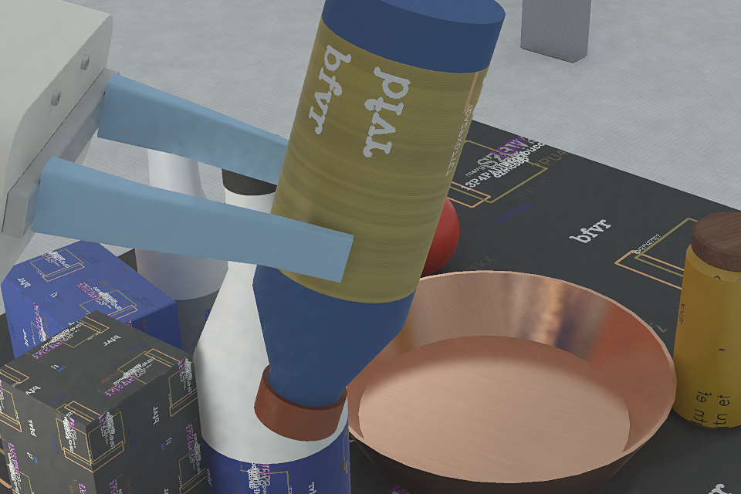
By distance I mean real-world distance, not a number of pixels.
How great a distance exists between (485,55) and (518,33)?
2838mm

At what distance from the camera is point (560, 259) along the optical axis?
1.053 meters

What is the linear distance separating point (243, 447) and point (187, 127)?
223mm

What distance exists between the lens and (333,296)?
38.8 centimetres

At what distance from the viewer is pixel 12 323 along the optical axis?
72.5cm

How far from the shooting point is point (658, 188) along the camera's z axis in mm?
1157

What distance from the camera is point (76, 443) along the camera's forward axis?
56.6 centimetres

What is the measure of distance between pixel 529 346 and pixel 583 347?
0.131ft

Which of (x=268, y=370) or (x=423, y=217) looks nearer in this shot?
(x=423, y=217)

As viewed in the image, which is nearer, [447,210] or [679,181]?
[447,210]

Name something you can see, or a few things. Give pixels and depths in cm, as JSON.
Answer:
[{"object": "bottle", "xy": [367, 187], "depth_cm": 37.2}]

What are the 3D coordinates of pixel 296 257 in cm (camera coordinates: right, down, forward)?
(-2.2, 0.3, 37.7)

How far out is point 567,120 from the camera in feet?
8.863

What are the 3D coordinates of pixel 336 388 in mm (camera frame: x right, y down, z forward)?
(-11, 47, 420)

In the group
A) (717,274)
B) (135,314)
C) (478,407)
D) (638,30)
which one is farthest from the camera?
(638,30)

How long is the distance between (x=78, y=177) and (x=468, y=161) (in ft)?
2.864

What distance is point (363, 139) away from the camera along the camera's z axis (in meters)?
0.366

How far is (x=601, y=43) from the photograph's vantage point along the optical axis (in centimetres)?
307.7
